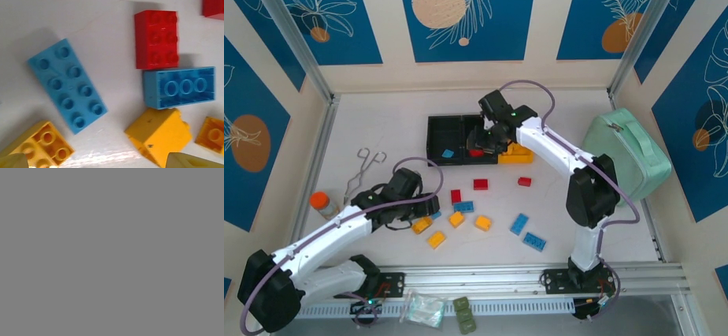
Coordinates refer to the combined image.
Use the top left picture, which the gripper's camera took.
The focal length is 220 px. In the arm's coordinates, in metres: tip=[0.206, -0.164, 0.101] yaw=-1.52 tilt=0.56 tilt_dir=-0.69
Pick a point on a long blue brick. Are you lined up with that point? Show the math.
Long blue brick: at (67, 85)
Going straight down, the gripper lands at: (58, 127)
Offset right in the image ≈ 0.008 m
Offset up in the image ≈ 0.030 m
Image right, in the arm's axes = (cos(yaw), sin(yaw)) = (cos(-1.52), sin(-1.52)) = (0.051, -0.999)
Image up, in the arm's axes = (-sin(yaw), cos(yaw)) = (0.999, 0.051)
Move = offset right * image right + offset up * image up = 0.008 * (0.051, -0.999) + 0.030 * (0.999, 0.051) = (0.030, -0.006) m
New position = tip + move = (0.206, -0.164) + (0.030, -0.006) = (0.236, -0.170) m
Distance to move = sqrt(0.030^2 + (-0.006)^2) = 0.031 m
Lined up (within 0.02 m)? 0.031 >= 0.02, so no
